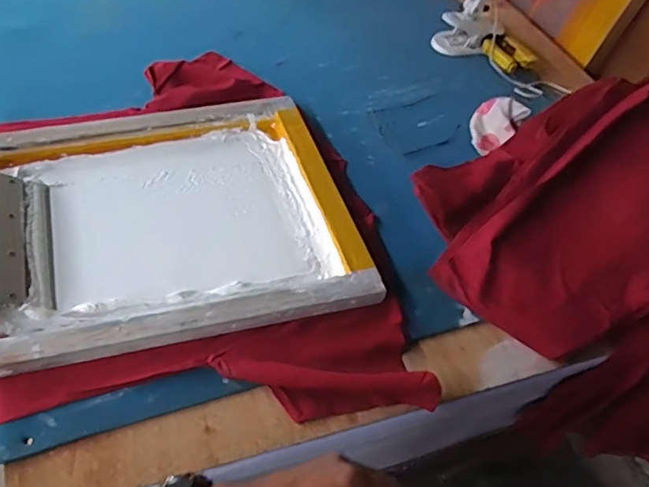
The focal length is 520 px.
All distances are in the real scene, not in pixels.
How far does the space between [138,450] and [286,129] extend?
0.624 metres

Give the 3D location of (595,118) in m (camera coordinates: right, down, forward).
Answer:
(0.403, -0.184, 0.904)

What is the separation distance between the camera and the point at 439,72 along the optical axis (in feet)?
3.938

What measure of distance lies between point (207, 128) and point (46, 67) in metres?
0.400

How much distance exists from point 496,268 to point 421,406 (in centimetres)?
24.3

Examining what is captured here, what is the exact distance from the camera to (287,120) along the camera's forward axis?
991 mm

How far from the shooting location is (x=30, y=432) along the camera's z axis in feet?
1.862

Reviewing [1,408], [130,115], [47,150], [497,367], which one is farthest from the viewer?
[130,115]

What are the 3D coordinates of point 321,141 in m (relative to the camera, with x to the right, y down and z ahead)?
(-0.012, -0.184, 1.008)

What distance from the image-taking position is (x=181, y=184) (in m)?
0.889

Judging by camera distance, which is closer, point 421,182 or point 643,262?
point 643,262

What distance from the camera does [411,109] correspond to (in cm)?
109.8

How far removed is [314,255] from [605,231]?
15.87 inches

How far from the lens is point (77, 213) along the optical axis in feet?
2.678

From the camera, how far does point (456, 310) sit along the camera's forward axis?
0.802m

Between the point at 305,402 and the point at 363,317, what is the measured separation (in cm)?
15.6

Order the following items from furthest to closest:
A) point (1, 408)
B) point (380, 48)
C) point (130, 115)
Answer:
point (380, 48)
point (130, 115)
point (1, 408)

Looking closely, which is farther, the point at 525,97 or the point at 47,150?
the point at 525,97

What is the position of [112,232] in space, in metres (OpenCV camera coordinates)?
(-0.342, -0.018, 0.806)

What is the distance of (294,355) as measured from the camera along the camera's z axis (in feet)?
2.286

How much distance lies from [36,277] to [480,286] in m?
0.636

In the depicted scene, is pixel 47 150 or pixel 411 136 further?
pixel 411 136

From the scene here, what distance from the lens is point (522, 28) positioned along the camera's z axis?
1379 millimetres
